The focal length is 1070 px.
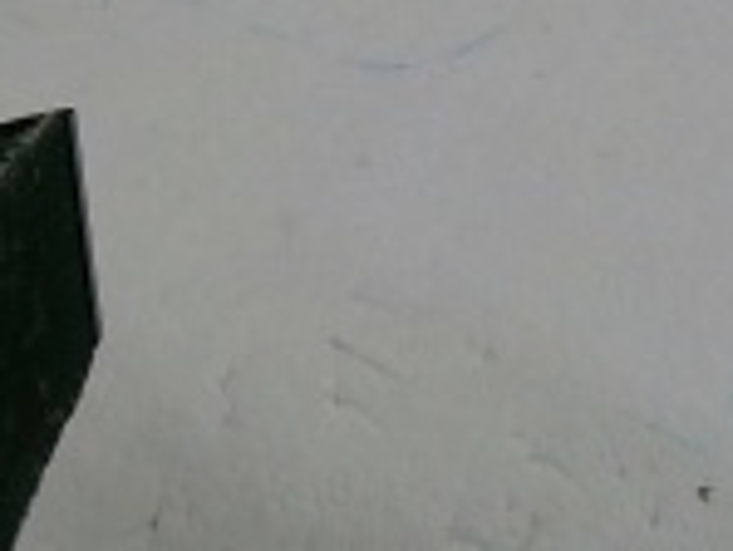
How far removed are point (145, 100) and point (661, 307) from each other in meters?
0.108

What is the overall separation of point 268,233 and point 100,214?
0.031 m

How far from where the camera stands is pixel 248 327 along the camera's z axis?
18.4cm

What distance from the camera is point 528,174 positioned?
0.694ft

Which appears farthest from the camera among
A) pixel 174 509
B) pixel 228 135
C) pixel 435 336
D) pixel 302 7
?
pixel 302 7

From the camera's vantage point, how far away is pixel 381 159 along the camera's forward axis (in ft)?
0.688

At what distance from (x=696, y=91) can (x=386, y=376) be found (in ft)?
0.336

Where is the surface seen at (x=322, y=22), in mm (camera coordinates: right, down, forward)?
(-10, -56, 234)

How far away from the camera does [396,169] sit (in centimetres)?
20.9

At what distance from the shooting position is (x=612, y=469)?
0.173m

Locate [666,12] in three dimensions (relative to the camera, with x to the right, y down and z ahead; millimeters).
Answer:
(70, -62, 247)

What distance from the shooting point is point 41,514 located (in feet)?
0.526

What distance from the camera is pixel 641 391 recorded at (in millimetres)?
183

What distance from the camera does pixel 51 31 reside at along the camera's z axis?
22.4 centimetres

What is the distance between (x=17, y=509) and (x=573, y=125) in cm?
15.7

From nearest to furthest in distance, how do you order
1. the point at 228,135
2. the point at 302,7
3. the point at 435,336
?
the point at 435,336, the point at 228,135, the point at 302,7

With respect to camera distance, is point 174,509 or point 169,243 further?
point 169,243

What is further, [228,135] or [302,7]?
[302,7]

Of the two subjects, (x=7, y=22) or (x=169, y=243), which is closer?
(x=169, y=243)

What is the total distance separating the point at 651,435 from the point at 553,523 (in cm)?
2.5

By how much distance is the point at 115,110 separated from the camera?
0.696 feet

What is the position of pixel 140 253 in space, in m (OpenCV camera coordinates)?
(-0.040, -0.004, 0.191)

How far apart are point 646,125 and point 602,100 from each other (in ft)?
0.035
